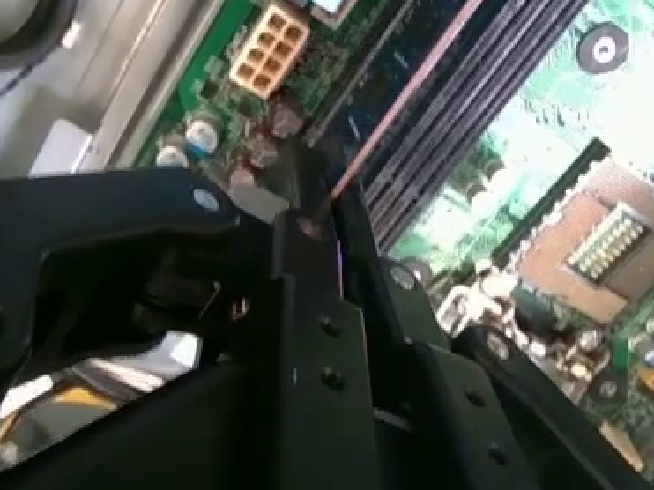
- A card covers exactly one half of the image, left or right. Which half must it be if the ram is hidden?
1) left
2) right
- 2) right
- Taking x to grow rightward, would the offset dx = x_object - x_centre for the ram be positive or negative?
1) negative
2) positive
- 2) positive
